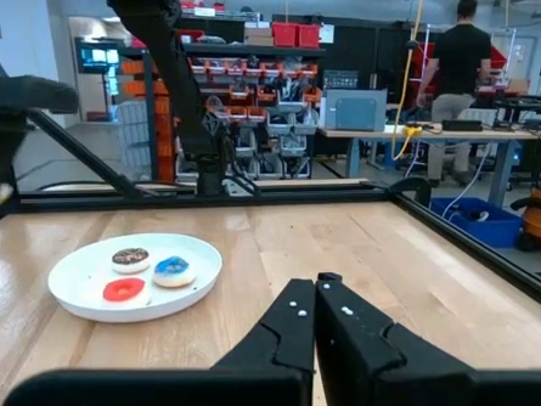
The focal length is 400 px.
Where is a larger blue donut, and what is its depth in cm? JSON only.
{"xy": [170, 266], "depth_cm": 46.2}
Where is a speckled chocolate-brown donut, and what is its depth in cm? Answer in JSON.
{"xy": [130, 255], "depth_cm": 48.9}
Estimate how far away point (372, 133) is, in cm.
224.0
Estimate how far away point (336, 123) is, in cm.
227.7
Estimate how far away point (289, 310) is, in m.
0.08
